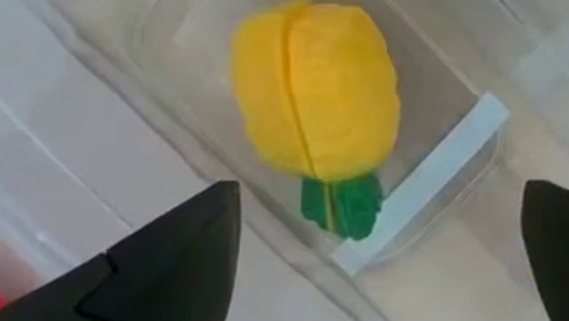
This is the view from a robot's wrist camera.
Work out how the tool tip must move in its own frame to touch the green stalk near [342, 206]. 0.9 cm to the left / 3.7 cm down / 6.1 cm forward
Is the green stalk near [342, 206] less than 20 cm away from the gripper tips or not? yes
